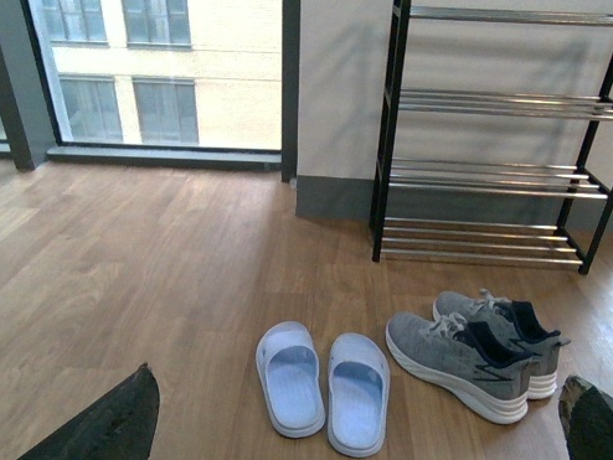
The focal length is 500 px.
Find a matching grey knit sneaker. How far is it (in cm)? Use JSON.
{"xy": [456, 355], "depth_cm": 77.8}
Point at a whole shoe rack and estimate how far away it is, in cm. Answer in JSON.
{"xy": [547, 244], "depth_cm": 122.9}
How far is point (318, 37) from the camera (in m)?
1.135
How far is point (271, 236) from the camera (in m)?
1.261
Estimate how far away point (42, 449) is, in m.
0.074
